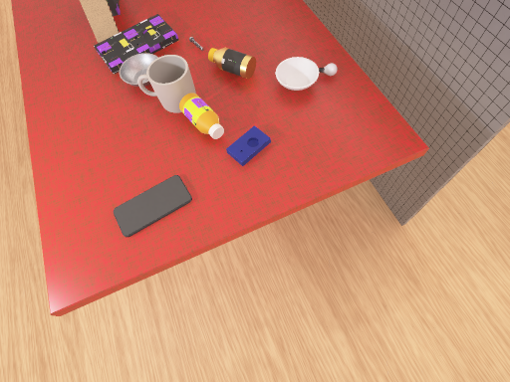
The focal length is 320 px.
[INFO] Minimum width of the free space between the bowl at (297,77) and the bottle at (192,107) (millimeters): 156
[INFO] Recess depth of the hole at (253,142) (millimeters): 8
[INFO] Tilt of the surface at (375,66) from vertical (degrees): 0
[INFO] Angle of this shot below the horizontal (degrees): 63
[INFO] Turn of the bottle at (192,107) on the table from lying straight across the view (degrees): 51
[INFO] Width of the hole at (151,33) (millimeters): 49
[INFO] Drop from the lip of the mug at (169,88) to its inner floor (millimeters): 83
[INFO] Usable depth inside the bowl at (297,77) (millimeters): 24
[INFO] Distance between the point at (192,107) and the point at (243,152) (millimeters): 144
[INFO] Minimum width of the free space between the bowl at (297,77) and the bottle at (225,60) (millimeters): 56
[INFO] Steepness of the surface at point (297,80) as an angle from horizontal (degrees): 0
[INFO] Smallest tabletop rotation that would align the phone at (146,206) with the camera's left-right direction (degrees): 32
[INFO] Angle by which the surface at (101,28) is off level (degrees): 61
